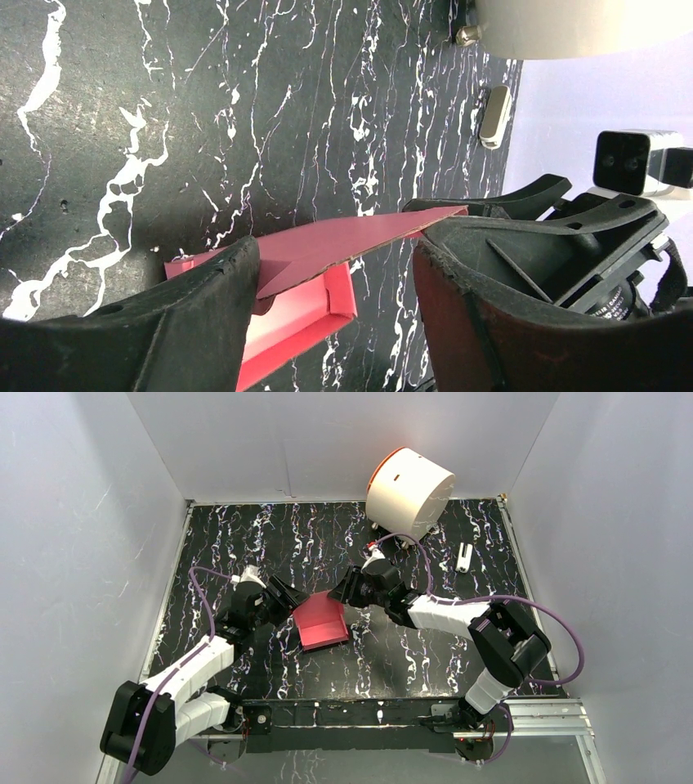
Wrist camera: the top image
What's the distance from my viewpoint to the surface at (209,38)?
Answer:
0.201 meters
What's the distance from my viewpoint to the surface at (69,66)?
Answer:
0.153 meters
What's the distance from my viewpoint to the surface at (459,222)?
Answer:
0.193 meters
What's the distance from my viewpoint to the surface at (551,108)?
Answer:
0.734 meters
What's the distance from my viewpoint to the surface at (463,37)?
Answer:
0.446 meters
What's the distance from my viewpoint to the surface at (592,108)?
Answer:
0.692 meters
